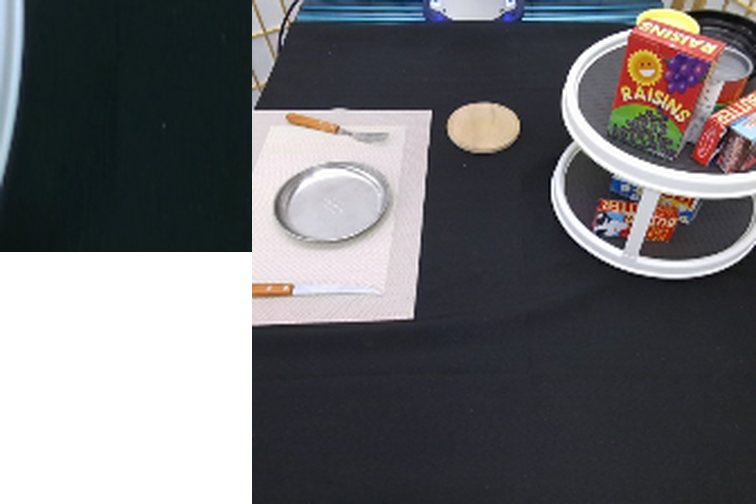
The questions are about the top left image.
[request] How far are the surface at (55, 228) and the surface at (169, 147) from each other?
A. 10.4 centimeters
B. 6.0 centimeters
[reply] B
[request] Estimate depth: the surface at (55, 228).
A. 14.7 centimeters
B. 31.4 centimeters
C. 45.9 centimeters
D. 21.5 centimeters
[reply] B
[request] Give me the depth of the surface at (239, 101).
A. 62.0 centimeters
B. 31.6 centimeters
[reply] B
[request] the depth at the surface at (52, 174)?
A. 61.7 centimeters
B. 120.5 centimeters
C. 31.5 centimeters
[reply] C
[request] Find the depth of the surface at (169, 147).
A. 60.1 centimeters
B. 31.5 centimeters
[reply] B
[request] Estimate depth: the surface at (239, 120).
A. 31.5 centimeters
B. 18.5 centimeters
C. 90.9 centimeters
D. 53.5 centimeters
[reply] A
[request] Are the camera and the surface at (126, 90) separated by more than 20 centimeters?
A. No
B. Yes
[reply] B
